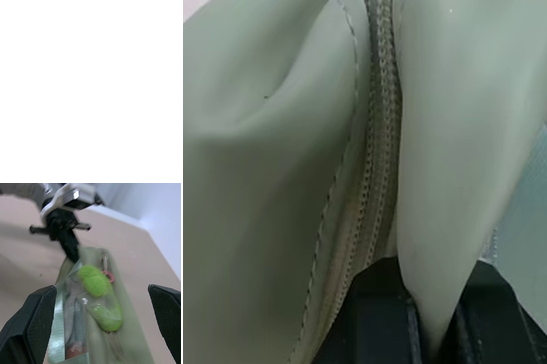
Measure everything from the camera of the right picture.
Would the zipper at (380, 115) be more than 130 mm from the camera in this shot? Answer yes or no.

No.

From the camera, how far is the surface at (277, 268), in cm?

9.5

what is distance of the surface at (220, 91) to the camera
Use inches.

3.4

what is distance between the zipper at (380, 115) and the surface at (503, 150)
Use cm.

2.6

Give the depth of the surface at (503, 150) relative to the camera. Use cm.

7.4

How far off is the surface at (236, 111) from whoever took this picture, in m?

0.087

